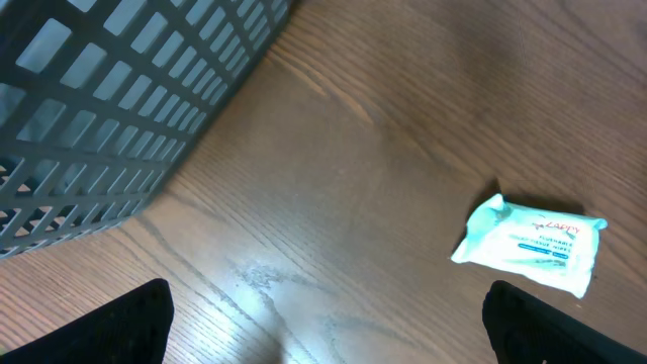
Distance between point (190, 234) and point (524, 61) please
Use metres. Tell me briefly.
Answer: Measured point to point, point (190, 234) and point (524, 61) are 0.427 metres apart.
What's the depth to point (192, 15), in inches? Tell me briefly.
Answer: From where the picture was taken, point (192, 15) is about 8.4 inches away.
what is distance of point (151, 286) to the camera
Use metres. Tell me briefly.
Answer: In camera coordinates, point (151, 286) has a depth of 0.089 metres.
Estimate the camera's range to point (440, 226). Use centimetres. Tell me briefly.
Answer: The camera is separated from point (440, 226) by 36.3 centimetres.
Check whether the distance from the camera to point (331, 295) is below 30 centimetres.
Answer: No
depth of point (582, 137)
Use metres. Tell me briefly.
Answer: The z-distance from the camera to point (582, 137) is 0.360 metres.
